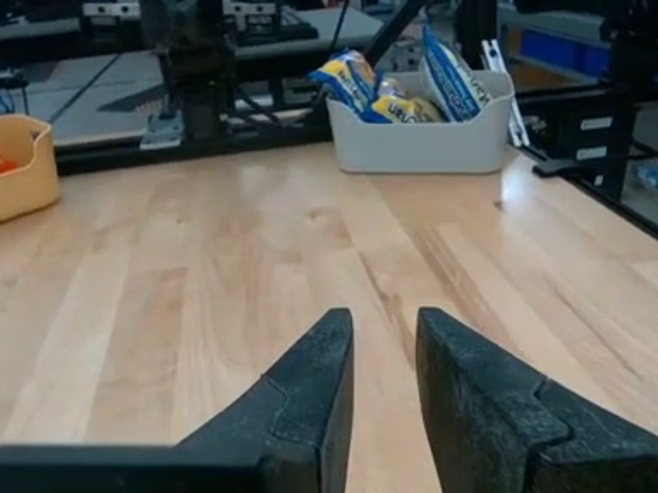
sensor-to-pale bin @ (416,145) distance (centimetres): 57.7
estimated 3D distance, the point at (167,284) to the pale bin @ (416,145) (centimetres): 29.1
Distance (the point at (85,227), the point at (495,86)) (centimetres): 47.3
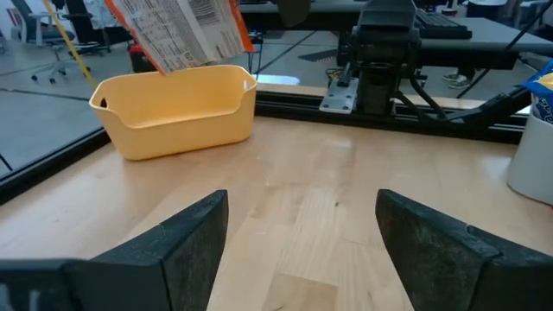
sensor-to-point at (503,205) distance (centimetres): 27.4
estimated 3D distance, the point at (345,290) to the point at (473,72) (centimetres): 73.0
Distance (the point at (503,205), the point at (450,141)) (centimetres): 13.4
